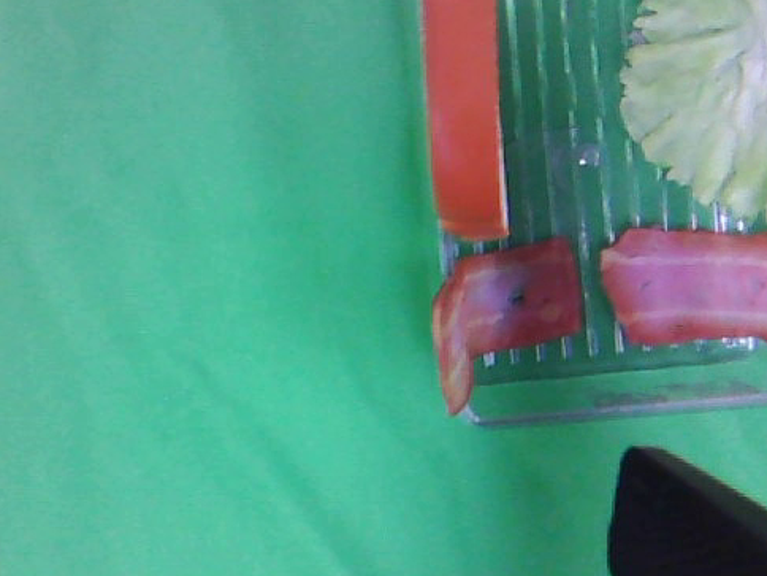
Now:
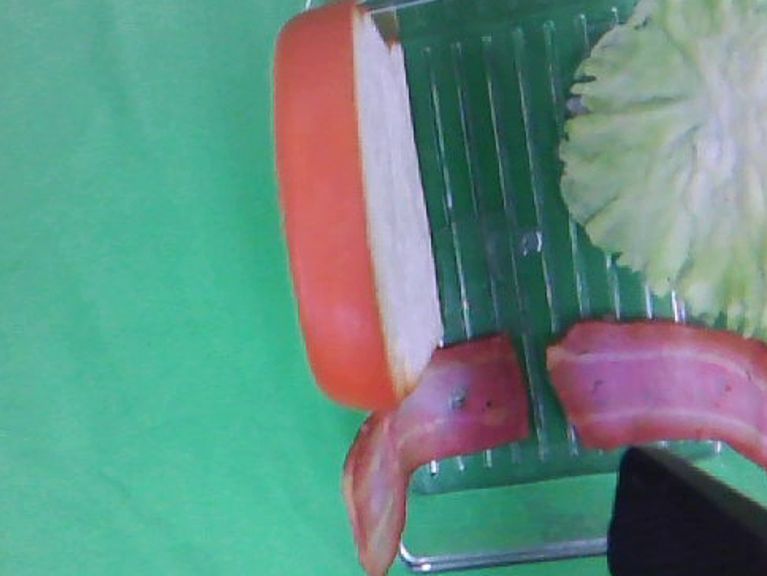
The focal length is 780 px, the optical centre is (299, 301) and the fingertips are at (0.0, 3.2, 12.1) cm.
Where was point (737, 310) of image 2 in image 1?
out of view
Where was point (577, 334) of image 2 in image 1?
[629, 239]
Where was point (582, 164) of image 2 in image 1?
[640, 87]
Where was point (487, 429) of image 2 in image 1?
[542, 323]
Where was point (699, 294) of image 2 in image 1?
[740, 199]
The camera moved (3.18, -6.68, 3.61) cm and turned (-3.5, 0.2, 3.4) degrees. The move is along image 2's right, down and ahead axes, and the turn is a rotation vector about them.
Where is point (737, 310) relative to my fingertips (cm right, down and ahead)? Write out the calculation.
Match in image 1: out of view, so can't triangulate
Depth ≈ 25.6 cm
Right of the camera ≈ 14.2 cm
Down from the camera ≈ 0.3 cm
Offset = (right, down, depth) - fingertips = (14.2, 0.3, 25.6) - (0.0, 3.2, 12.1) = (14.2, -2.9, 13.5) cm
Between the fingers? no
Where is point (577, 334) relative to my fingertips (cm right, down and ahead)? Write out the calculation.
Match in image 1: (629, 239)
Lens distortion: small
With the camera's turn undone = (629, 239) rotated by (3.5, -0.2, -3.4) degrees = (623, 171)
Parallax in y = 171 - 334 = -163 px
Pixels from centre = 171 - 301 = -130 px
Depth = (focal length * move down - pixels from centre * move ahead) / parallax = (780 * (-6.68) - (-130) * 3.61) / (-163) = (-5210.4 - (-469.3)) / (-163) = -4741.1 / (-163) = 29.1 cm
Right of the camera = (x - centre x) * depth / focal length = (577 - 299) * 29.1 / 780 = 10.4 cm
Down from the camera = (y - centre y) * depth / focal length = (334 - 301) * 29.1 / 780 = 1.2 cm
Offset = (right, down, depth) - fingertips = (10.4, 1.2, 29.1) - (0.0, 3.2, 12.1) = (10.4, -2.0, 17.0) cm
Between the fingers? no
